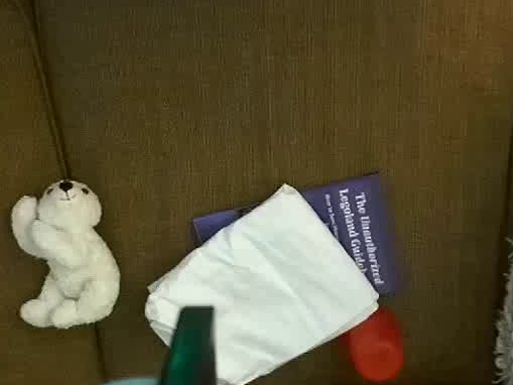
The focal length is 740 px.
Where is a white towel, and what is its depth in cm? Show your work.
Position in the image: (272, 270)
Endpoints: (211, 238), (297, 355)
Apparent span = sqrt((297 - 211)^2 + (355 - 238)^2) = 145 px
Actual span ≈ 18.5 cm
Distance from the camera = focal length * actual span / apparent span = 740 * 18.5 / 145 = 94.4 cm
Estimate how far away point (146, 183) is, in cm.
87.5
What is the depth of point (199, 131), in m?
0.847
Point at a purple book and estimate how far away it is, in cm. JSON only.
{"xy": [349, 203], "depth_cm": 87.5}
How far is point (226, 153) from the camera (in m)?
0.858
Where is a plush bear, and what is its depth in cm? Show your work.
Position in the image: (52, 218)
Endpoints: (58, 181), (73, 326)
Apparent span = sqrt((73 - 58)^2 + (326 - 181)^2) = 146 px
Actual span ≈ 17.3 cm
Distance from the camera = focal length * actual span / apparent span = 740 * 17.3 / 146 = 87.7 cm
